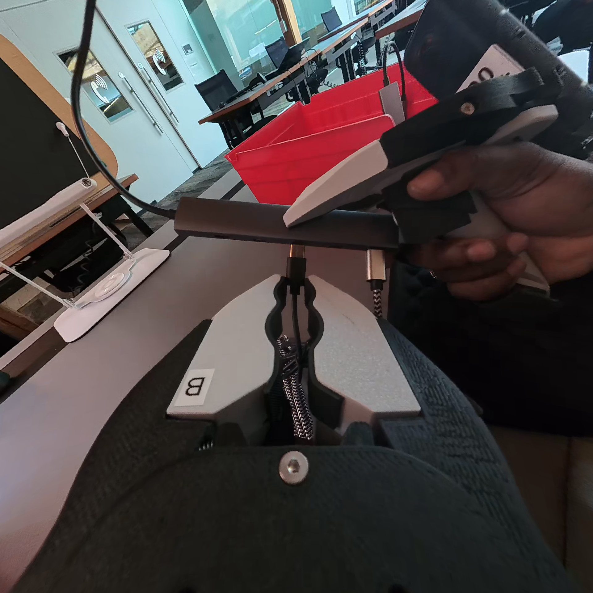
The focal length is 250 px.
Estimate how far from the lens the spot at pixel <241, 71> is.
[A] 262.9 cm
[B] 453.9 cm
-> [B]
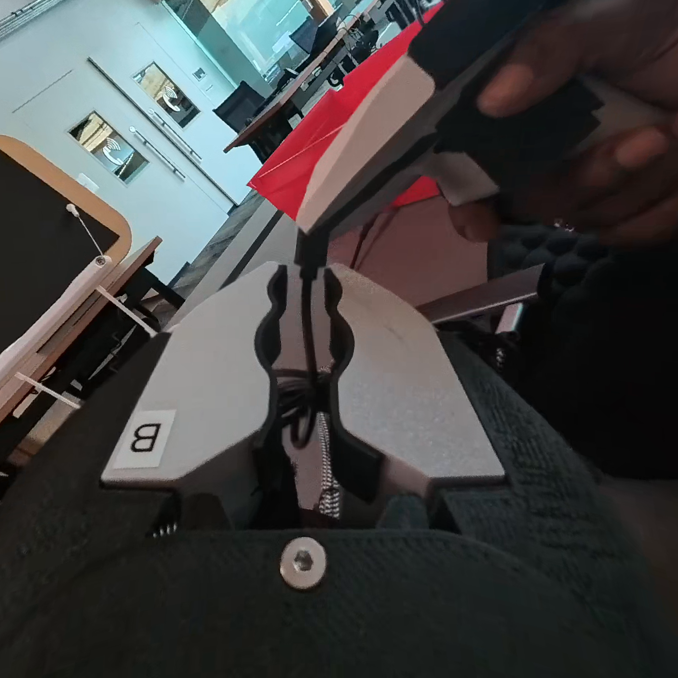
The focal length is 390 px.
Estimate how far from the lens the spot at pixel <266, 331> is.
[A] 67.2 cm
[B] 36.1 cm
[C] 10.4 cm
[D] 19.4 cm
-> [C]
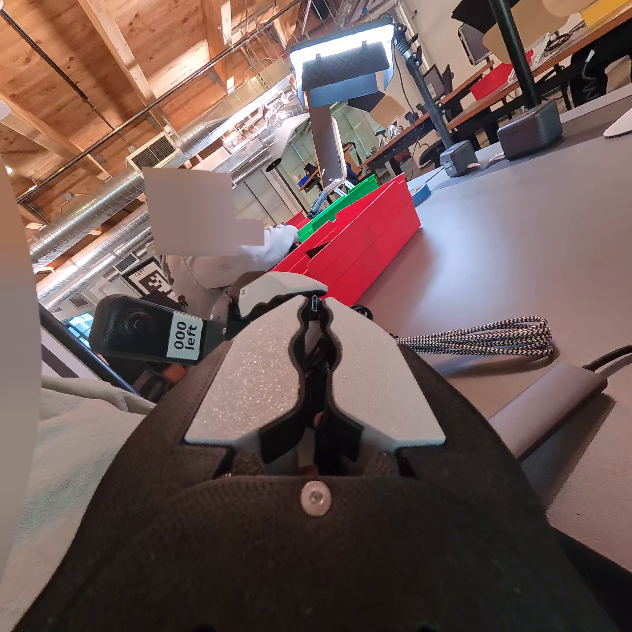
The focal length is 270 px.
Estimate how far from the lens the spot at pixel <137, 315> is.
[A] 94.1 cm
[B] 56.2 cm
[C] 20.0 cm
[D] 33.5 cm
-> [C]
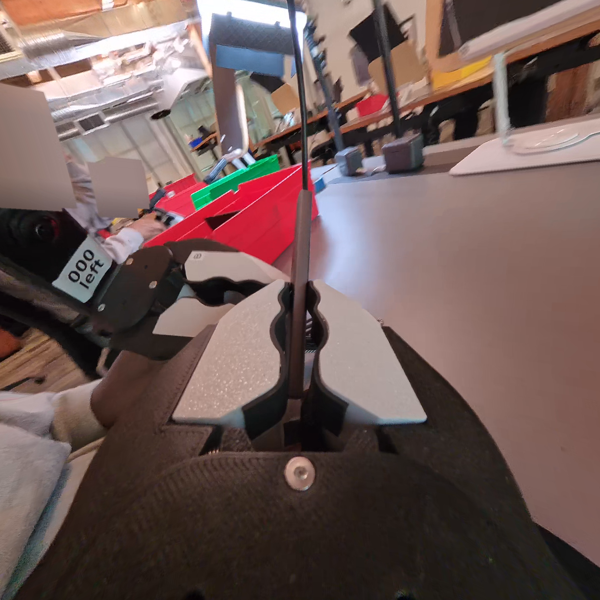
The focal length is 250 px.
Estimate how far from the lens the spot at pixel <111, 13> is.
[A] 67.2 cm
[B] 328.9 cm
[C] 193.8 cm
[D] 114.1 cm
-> [B]
